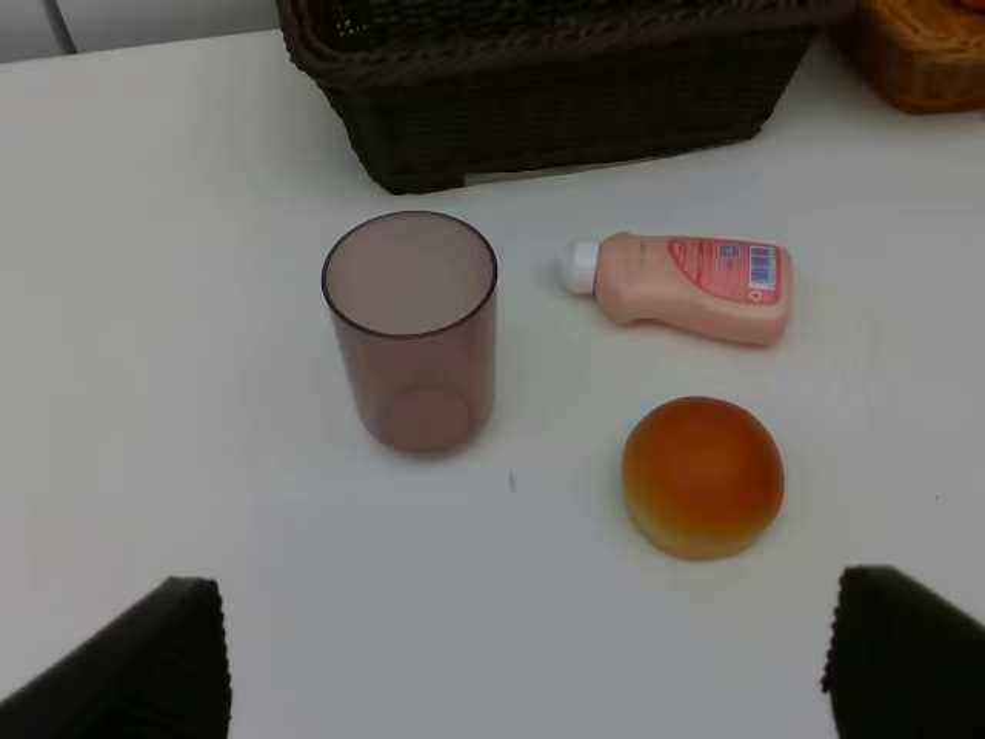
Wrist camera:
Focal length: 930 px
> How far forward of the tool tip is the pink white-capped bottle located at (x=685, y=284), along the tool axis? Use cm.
Around 32.9 centimeters to go.
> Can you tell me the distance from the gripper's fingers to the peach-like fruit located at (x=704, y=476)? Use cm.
26.3 centimeters in a straight line.
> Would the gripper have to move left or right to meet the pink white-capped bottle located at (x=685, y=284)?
That's right.
